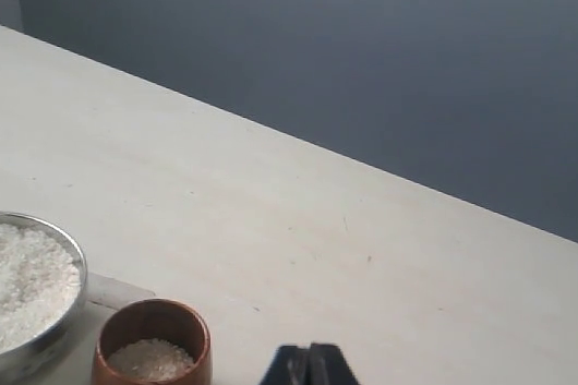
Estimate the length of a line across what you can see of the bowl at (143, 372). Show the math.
Physical size ≈ 6.9 cm
Opposite edges: (92, 372), (211, 372)
Size in the image = 211 - 92 = 119 px
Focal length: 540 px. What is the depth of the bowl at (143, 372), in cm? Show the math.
Depth = focal length · physical size / size in the image = 540 · 6.9 / 119 = 31.3 cm
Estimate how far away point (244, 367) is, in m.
0.420
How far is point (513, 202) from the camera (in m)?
0.963
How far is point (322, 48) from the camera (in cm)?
93.2
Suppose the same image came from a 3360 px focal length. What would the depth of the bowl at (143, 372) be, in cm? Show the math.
Depth = focal length · physical size / size in the image = 3360 · 6.9 / 119 = 194.8 cm
